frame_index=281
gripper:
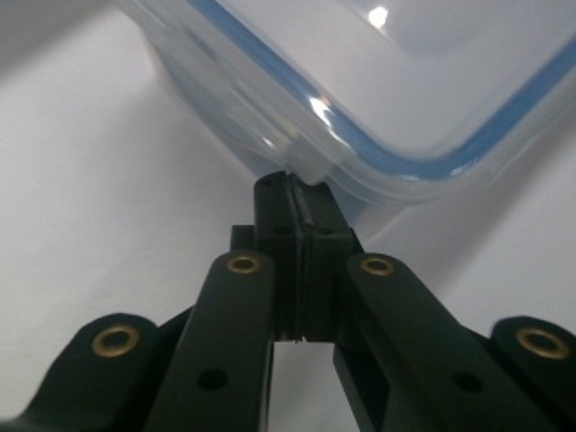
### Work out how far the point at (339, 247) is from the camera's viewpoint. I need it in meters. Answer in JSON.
{"estimate_m": 0.086}

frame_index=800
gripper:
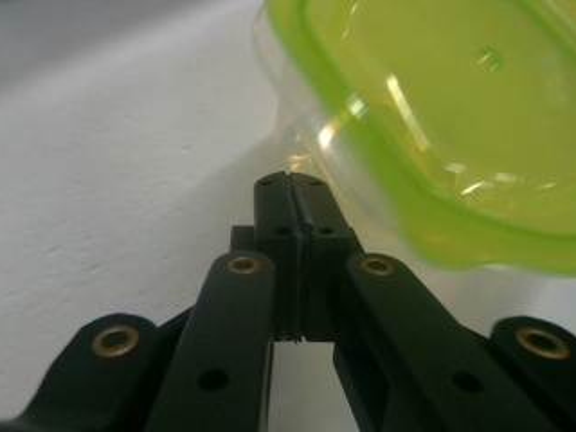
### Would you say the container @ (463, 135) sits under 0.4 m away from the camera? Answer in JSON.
{"estimate": true}

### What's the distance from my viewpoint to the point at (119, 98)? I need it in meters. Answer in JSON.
{"estimate_m": 0.131}

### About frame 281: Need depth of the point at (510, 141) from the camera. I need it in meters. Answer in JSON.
{"estimate_m": 0.161}

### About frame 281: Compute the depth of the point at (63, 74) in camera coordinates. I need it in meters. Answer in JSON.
{"estimate_m": 0.152}

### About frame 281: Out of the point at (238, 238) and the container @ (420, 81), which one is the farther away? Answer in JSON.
{"estimate": "container @ (420, 81)"}

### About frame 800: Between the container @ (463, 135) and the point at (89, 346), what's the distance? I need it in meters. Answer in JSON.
{"estimate_m": 0.170}

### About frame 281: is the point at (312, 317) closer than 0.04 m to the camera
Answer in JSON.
{"estimate": false}

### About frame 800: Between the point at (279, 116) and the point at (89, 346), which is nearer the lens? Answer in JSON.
{"estimate": "point at (89, 346)"}

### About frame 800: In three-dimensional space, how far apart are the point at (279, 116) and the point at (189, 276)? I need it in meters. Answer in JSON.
{"estimate_m": 0.065}

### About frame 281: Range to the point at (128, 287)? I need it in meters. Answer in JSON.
{"estimate_m": 0.126}

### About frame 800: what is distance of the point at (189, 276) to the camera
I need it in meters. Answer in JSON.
{"estimate_m": 0.114}

